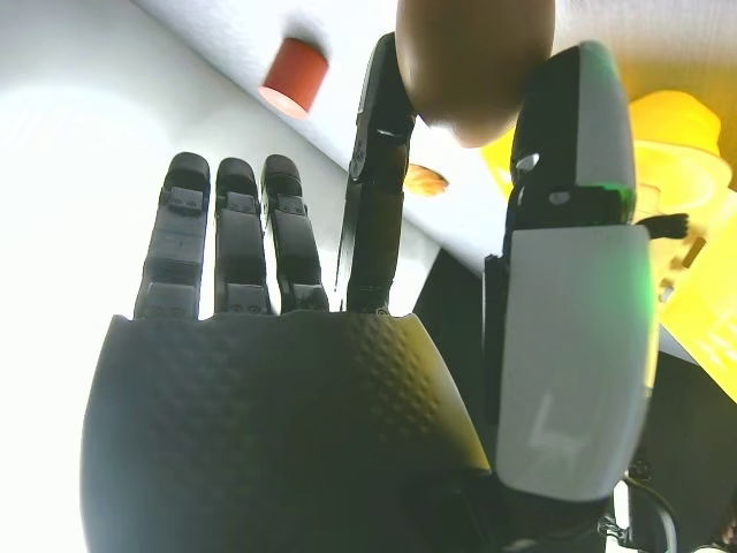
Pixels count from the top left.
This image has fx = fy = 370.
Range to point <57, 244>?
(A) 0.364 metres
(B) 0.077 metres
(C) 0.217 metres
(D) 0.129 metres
(A) 0.364 metres
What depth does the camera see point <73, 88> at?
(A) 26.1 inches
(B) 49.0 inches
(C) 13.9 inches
(C) 13.9 inches
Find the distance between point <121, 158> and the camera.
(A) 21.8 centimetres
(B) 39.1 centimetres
(B) 39.1 centimetres
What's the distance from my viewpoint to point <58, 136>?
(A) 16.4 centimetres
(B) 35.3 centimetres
(B) 35.3 centimetres
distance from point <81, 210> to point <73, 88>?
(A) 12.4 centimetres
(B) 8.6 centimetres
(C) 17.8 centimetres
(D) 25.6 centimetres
(A) 12.4 centimetres
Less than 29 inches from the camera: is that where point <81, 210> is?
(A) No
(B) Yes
(B) Yes
